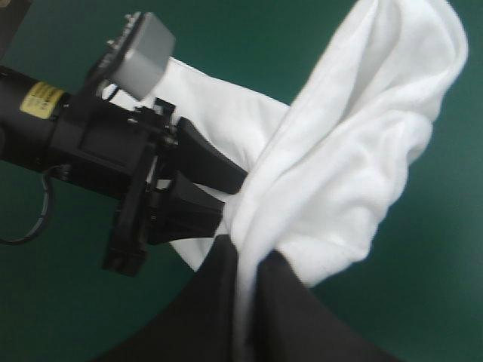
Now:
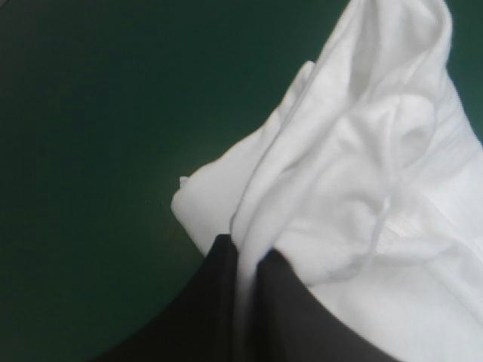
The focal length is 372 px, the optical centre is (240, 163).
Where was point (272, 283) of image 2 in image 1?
on the gripper
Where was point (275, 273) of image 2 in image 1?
on the gripper
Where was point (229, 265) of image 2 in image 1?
on the gripper
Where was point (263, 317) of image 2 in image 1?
on the gripper
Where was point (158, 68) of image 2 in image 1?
[72, 73]
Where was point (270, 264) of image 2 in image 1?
on the gripper
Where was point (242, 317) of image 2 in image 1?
on the gripper
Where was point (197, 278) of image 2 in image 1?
on the gripper
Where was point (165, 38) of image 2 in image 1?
[74, 55]
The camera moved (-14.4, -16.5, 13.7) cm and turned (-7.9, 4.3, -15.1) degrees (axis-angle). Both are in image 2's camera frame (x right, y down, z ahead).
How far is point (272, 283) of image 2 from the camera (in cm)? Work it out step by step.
Match in image 1: it moves with the camera, so can't triangulate
Estimated depth ~ 8.8 cm
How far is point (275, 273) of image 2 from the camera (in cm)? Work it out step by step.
Match in image 1: it moves with the camera, so can't triangulate
Estimated depth ~ 9.2 cm
